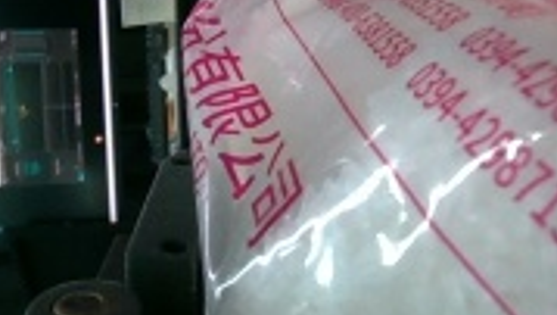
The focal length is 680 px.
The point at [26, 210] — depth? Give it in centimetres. 166.0
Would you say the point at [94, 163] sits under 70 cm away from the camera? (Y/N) N
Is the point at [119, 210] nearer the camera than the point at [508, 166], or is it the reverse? point at [508, 166]
